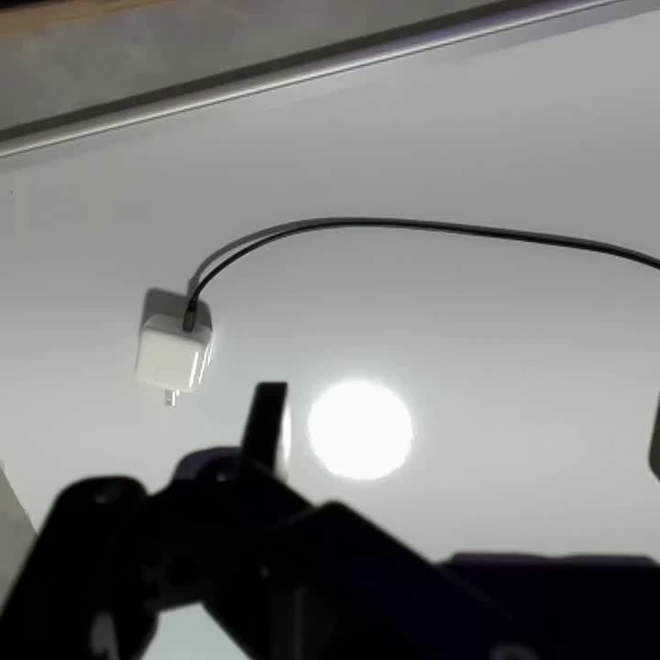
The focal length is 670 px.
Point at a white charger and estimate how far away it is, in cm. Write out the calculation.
Location: (174, 349)
Endpoints: (137, 354), (204, 366)
Apparent size = sqrt((204 - 137)^2 + (366 - 354)^2) = 68 px
True size: about 4.6 cm
Distance = focal length * true size / apparent size = 670 * 4.6 / 68 = 45.3 cm
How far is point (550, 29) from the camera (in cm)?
39.6
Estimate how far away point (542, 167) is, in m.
0.431
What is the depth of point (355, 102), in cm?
41.7
